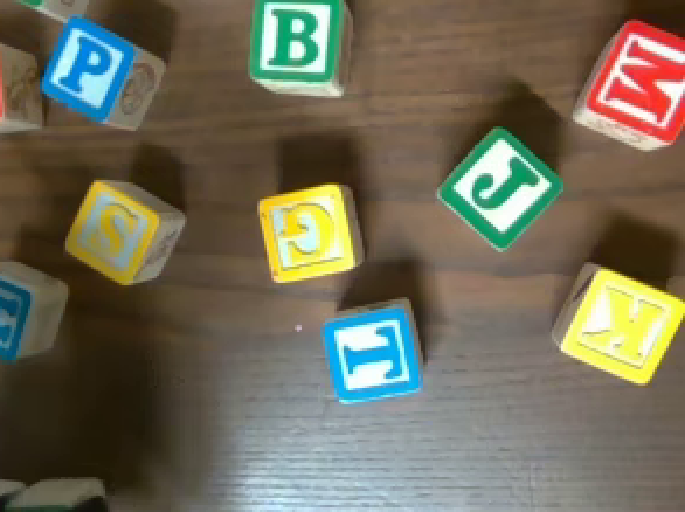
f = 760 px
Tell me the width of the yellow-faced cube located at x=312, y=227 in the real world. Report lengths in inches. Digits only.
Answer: 1.3
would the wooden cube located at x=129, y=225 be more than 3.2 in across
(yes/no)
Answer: no
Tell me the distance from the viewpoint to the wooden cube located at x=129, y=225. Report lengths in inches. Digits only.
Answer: 11.0
